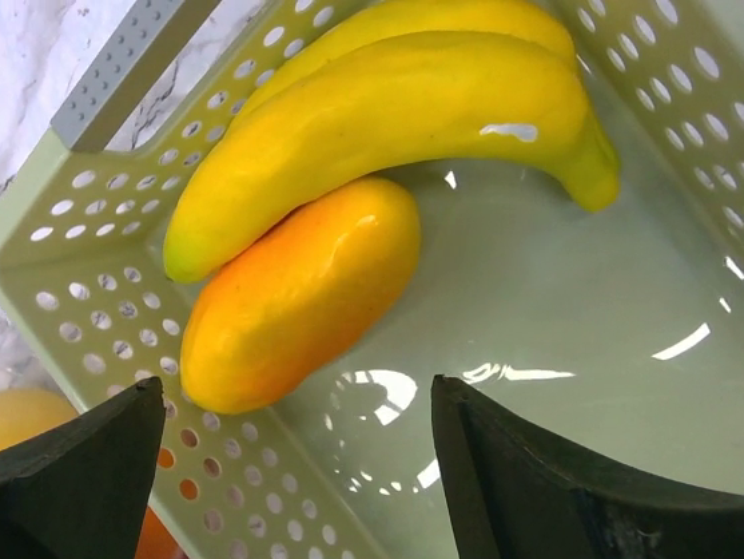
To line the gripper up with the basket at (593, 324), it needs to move 4 inches right.
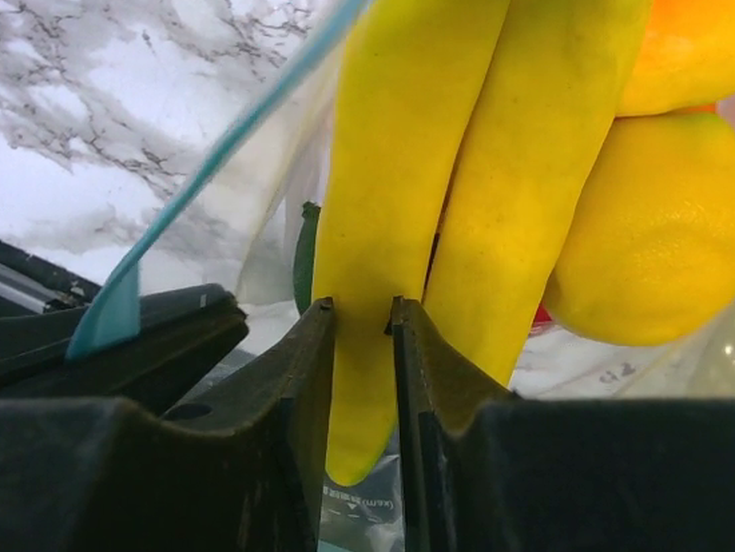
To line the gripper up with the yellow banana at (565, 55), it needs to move 2 inches right.
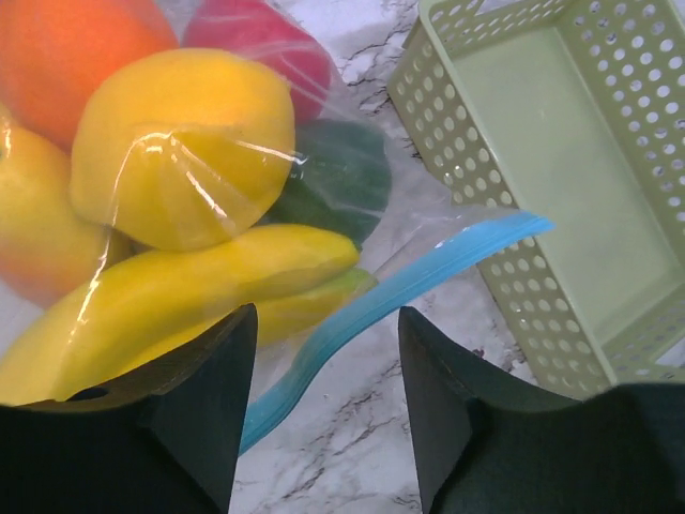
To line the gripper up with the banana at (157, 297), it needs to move 2 inches left.
